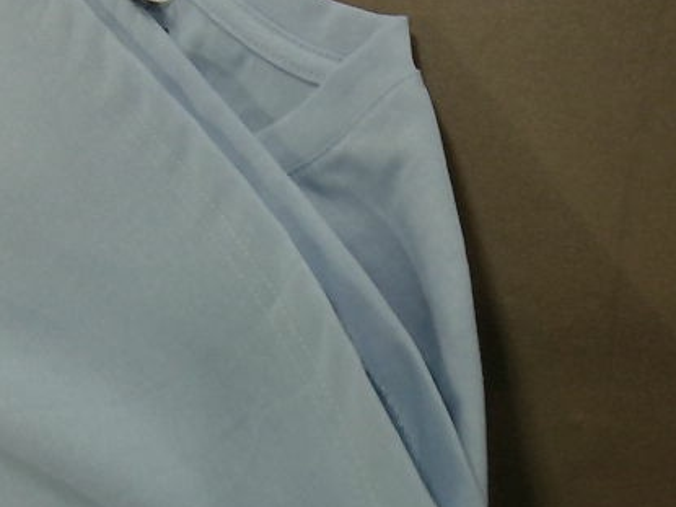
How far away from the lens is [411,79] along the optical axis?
0.211 meters

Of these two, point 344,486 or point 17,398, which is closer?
point 344,486

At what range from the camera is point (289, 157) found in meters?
0.221

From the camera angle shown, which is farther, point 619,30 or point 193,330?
point 193,330

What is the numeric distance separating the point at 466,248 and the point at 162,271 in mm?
92

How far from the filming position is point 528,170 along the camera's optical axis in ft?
0.632

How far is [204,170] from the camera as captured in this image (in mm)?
229

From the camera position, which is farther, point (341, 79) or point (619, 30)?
point (341, 79)

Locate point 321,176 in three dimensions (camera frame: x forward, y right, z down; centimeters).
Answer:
(21.6, -0.5, -2.2)

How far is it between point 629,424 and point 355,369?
68 millimetres

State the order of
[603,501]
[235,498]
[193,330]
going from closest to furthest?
[603,501]
[235,498]
[193,330]

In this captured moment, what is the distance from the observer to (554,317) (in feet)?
0.599

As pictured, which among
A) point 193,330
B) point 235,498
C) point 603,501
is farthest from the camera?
point 193,330

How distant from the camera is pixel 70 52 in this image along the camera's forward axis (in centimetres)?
25.9

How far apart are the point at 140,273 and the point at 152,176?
3.0cm

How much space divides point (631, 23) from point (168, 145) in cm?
13.6

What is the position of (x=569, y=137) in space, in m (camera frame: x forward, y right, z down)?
(0.190, 0.058, -0.029)

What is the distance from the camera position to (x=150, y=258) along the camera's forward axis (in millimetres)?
231

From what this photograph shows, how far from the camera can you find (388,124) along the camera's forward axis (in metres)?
0.210

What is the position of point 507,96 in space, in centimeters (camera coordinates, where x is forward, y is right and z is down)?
(19.9, 4.4, -4.1)

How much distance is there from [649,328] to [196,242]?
12.8 cm

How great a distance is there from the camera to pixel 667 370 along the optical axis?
170 millimetres

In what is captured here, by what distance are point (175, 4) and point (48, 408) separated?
0.132 metres
